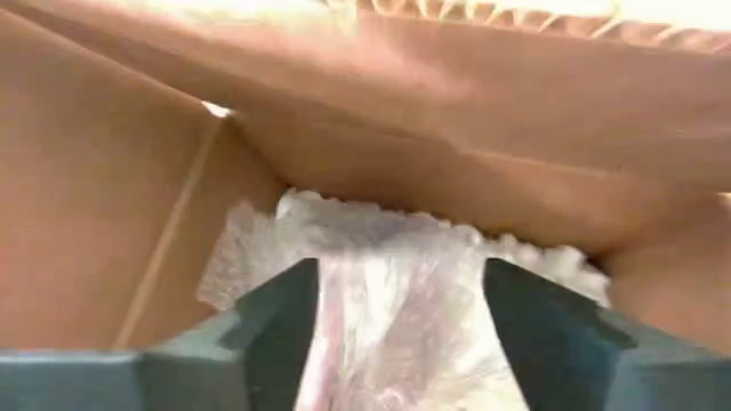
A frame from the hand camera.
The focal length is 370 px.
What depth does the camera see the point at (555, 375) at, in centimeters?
About 7.3 cm from the camera.
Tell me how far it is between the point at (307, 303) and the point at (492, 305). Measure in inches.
Approximately 2.0 in.
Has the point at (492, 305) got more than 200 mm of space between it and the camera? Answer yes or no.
No.
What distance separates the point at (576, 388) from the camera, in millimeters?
About 67 mm.
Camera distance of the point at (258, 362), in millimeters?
Roughly 63 mm from the viewpoint.
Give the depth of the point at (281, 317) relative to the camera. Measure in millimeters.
The point at (281, 317) sits about 73 mm away.
